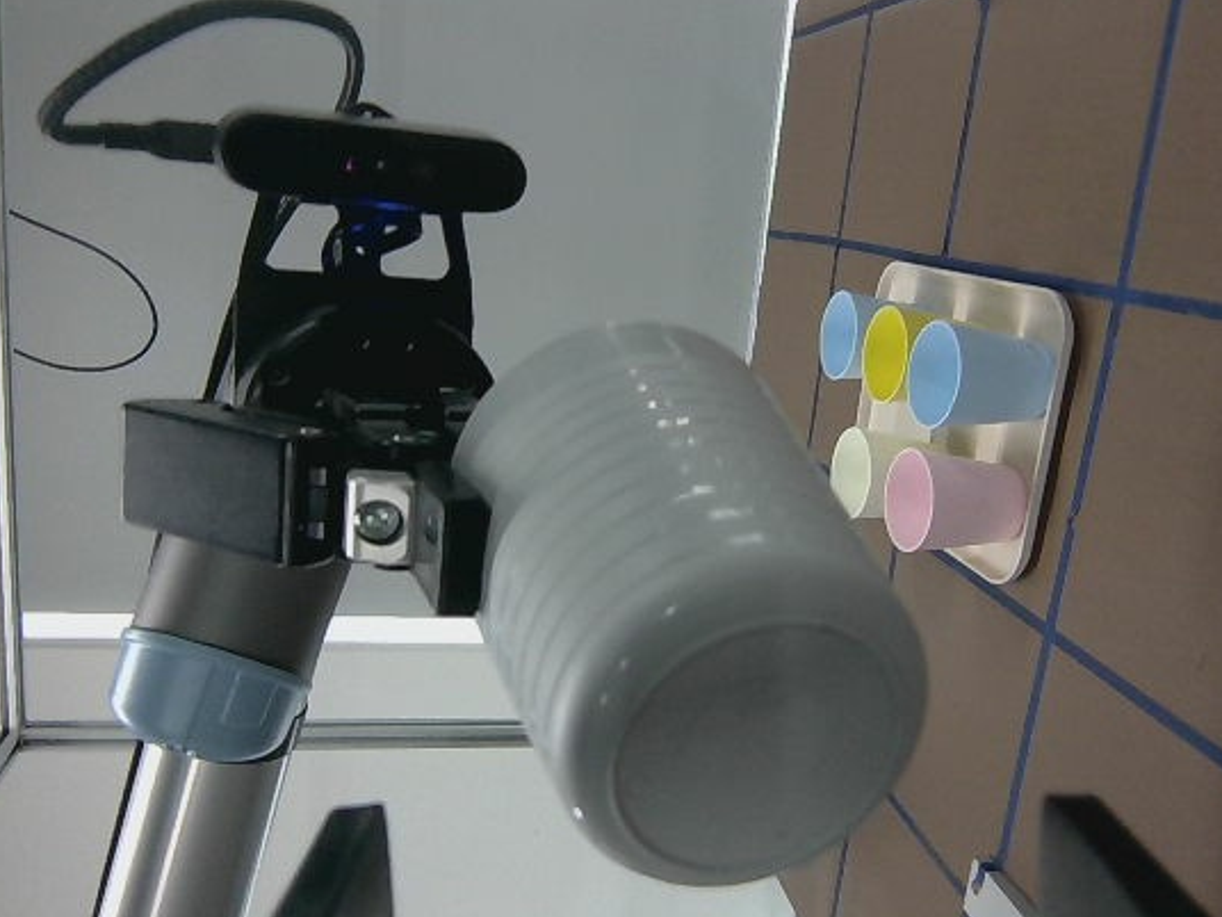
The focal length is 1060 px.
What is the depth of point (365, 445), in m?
0.22
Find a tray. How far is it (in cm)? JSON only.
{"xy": [992, 304], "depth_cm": 83.3}
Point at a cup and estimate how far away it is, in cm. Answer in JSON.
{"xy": [947, 500], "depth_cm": 75.1}
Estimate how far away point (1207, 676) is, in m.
0.60
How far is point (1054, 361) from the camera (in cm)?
74.8
